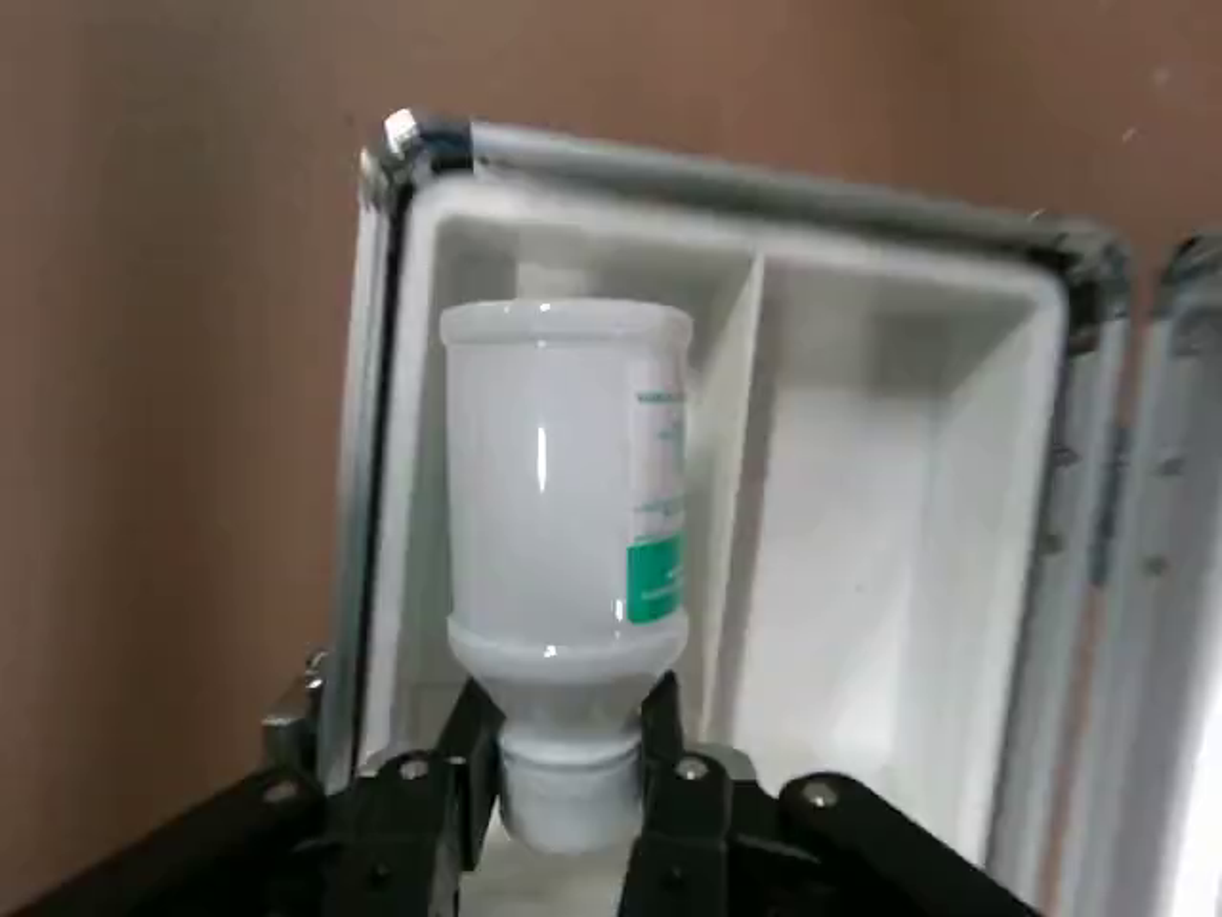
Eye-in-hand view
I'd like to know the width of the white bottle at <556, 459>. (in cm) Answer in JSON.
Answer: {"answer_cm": 4.3}
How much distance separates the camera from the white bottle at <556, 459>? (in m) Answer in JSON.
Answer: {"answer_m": 0.123}
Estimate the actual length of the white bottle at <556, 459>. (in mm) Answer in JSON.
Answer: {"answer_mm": 98}
